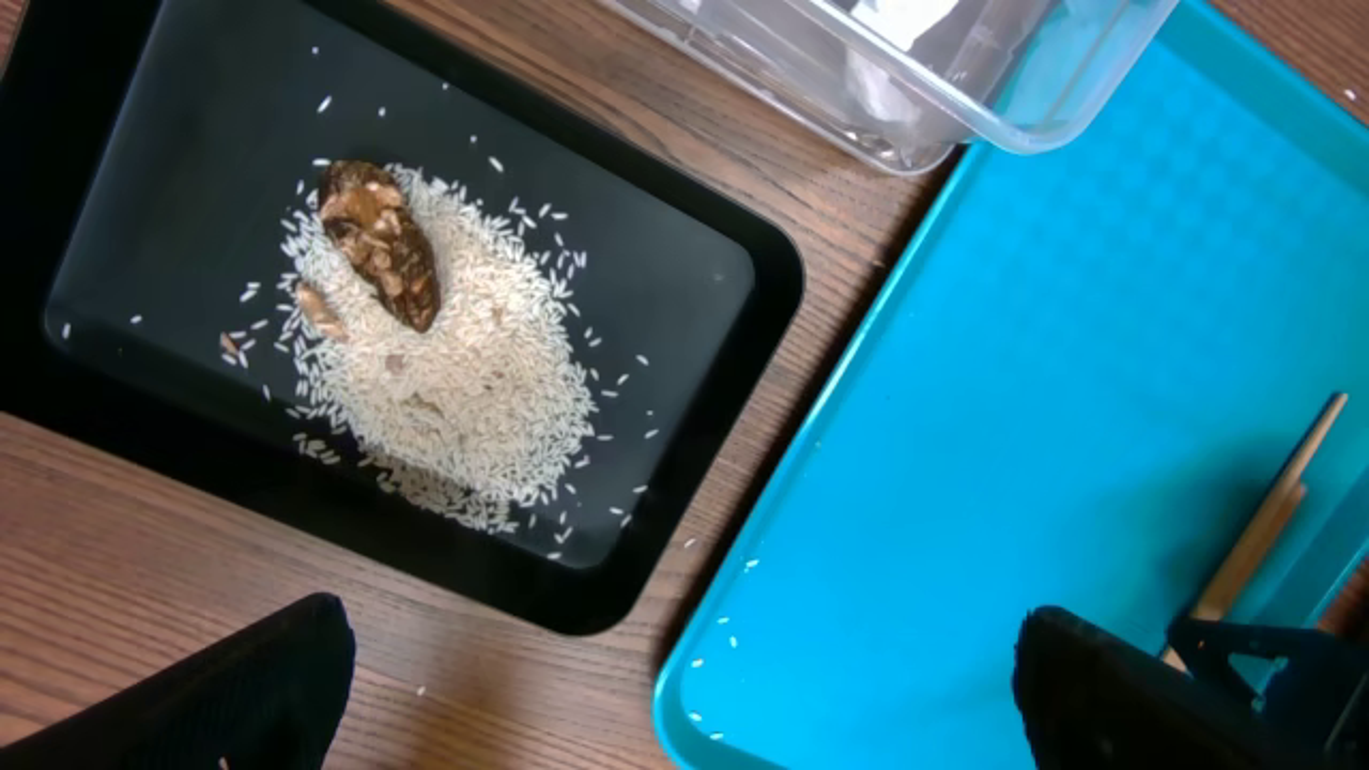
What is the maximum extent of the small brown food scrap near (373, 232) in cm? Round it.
around 7 cm
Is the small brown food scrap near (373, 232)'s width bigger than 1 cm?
Yes.
